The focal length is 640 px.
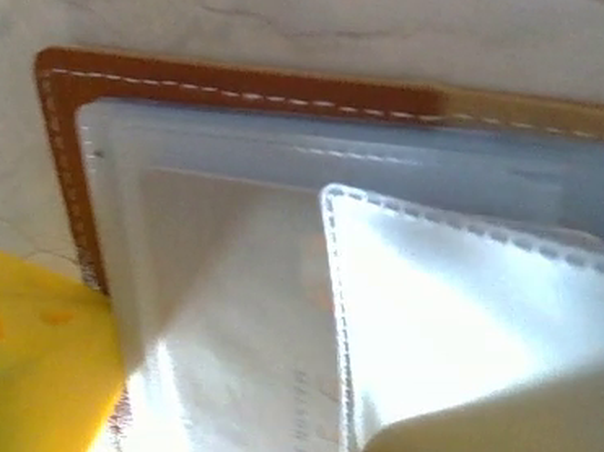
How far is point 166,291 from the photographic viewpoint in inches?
3.70

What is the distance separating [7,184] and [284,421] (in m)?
0.064

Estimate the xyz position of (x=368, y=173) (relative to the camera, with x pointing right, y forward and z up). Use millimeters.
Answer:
(7, 75, 6)

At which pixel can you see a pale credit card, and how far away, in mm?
[251,418], 98 mm

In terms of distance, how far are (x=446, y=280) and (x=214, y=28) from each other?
41 mm

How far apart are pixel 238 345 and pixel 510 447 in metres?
0.038

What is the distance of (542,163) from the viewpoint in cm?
6.8

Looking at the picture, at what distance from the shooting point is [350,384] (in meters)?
0.087

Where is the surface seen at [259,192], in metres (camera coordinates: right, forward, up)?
(-0.005, 0.081, 0.004)

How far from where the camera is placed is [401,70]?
0.072m

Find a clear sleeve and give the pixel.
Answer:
(202, 231)

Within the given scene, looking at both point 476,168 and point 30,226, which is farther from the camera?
point 30,226

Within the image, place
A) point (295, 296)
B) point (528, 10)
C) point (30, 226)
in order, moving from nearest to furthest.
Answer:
point (528, 10), point (295, 296), point (30, 226)

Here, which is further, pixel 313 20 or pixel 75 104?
pixel 75 104

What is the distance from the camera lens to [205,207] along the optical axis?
0.085 metres

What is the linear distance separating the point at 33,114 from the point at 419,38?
63 millimetres

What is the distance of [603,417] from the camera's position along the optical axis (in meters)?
0.071

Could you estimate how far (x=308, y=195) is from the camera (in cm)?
7.8

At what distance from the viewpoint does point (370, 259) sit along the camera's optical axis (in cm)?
7.7
